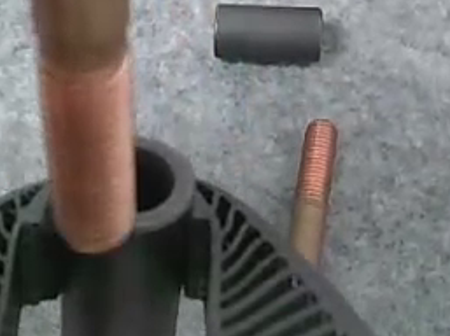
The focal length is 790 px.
### How wide do my fingers need to spread to hold the loose sleeve at column 265, row 30?
19 millimetres.

### Which one is less deep in the scene, the black sleeve at column 116, row 317 or the loose bolt?
The black sleeve.

### How far away from the viewer does the loose sleeve at column 265, row 30 sit?
252 millimetres.

### How long is the loose sleeve at column 265, row 30 in actual size?
34 millimetres.

